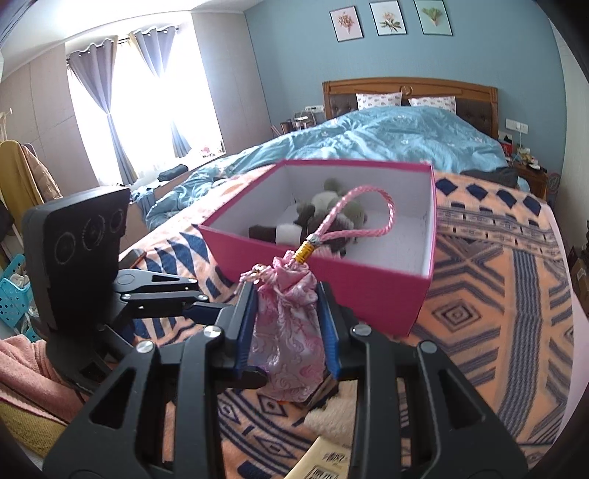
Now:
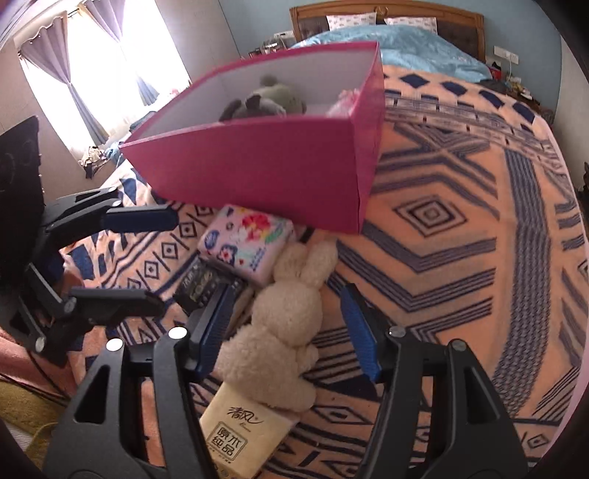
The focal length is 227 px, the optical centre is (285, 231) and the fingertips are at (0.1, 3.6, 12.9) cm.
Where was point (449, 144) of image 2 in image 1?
[472, 254]
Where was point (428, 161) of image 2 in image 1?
[456, 271]
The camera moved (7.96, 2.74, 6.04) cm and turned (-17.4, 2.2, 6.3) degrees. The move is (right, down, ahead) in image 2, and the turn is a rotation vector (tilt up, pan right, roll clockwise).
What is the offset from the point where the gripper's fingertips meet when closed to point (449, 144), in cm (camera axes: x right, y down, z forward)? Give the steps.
In image 1: (472, 254)
Lens distortion: too large to triangulate
Depth by eye ≈ 20.4 cm
Right of the camera ≈ 19.6 cm
Down from the camera ≈ -10.3 cm
Offset = (right, down, depth) − fingertips = (19.6, -10.3, 20.4) − (0.1, 3.6, 12.9) = (19.5, -13.9, 7.5) cm
Would the fingertips close on that exact spot? no
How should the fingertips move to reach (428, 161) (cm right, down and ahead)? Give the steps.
In image 1: (456, 271)
Lens distortion: too large to triangulate
Depth by eye ≈ 20.0 cm
Right of the camera ≈ 15.3 cm
Down from the camera ≈ -7.5 cm
Offset = (right, down, depth) − fingertips = (15.3, -7.5, 20.0) − (0.1, 3.6, 12.9) = (15.2, -11.1, 7.1) cm
Would the fingertips close on that exact spot? no
